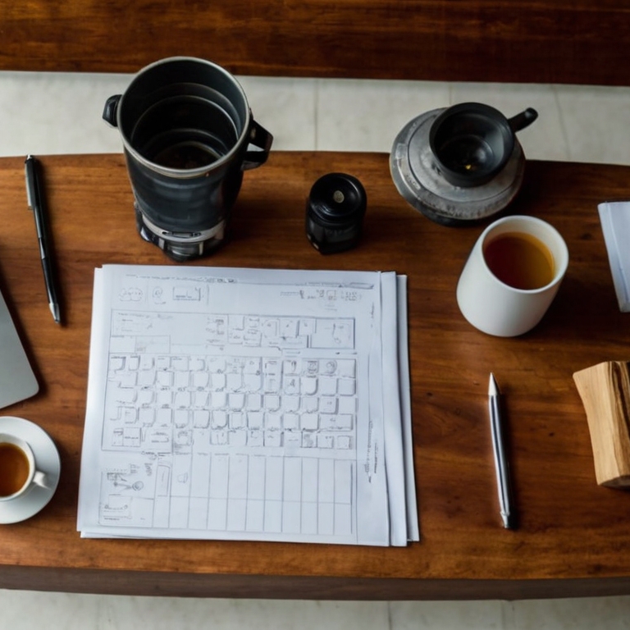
The hand-drawn sketch is at a depth of 1169 mm.
The distance separating the wooden block at (614, 423) and the silver pen at (43, 231) is roughly 529 mm.
In this image, the depth of the silver pen at (43, 231) is roughly 1234 mm.
The distance between the lens and the wooden block is 1116 mm.
The surface at (149, 364) appears at a camera distance of 1187 mm.
In this image, the depth of the surface at (439, 365) is roughly 1177 mm.
